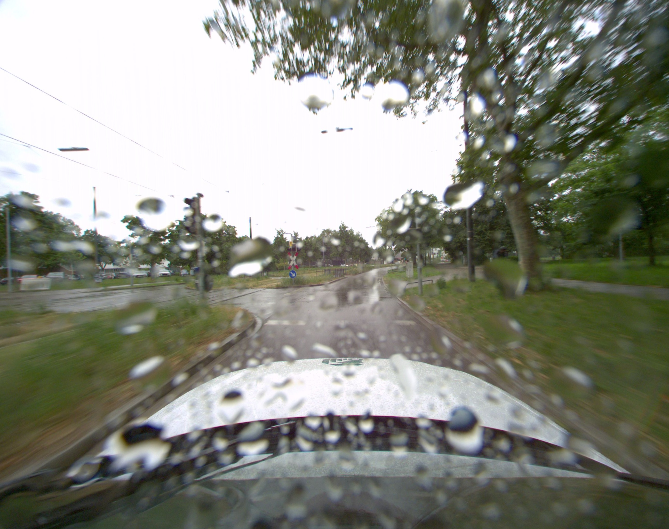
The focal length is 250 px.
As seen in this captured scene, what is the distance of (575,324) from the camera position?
465 cm

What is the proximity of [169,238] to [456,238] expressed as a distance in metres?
41.0

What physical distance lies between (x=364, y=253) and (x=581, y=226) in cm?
3674

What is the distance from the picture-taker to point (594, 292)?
686 cm

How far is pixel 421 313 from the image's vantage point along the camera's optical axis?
7.28m

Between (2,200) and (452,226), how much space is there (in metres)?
48.2

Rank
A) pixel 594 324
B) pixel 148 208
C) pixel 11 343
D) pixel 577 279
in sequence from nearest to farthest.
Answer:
pixel 594 324
pixel 11 343
pixel 577 279
pixel 148 208

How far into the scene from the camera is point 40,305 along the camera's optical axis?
29.7ft

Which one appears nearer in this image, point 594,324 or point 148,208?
point 594,324

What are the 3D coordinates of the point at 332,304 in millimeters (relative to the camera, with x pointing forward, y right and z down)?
(9382, -247, 1548)

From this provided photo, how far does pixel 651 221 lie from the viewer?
14588 millimetres

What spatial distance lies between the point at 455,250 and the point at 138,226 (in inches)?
1655

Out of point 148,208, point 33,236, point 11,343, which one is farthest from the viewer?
point 148,208

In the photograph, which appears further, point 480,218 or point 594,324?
point 480,218

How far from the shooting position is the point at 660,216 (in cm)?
1419

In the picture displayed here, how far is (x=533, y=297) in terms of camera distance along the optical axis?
7.09 m

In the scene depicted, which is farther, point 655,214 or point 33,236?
point 33,236

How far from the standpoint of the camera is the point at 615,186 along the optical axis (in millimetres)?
14690

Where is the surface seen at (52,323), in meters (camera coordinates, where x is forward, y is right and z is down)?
(6.82, -7.82, 1.61)

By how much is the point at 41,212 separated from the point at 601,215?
145 feet

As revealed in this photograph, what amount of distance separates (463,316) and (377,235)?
2099 inches

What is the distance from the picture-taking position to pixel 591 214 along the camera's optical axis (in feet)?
47.4

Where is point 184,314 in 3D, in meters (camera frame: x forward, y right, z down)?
(6.56, -4.06, 1.34)
